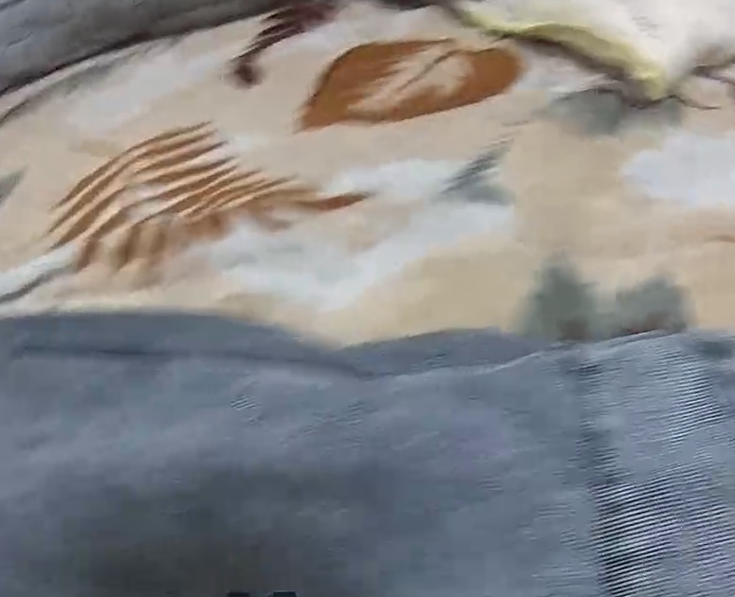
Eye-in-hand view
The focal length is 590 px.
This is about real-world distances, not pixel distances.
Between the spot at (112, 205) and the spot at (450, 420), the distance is 21.6 cm.
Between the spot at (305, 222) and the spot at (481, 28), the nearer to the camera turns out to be the spot at (305, 222).
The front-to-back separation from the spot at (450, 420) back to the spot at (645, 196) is 11.1 cm.
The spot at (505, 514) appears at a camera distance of 14.2 cm.
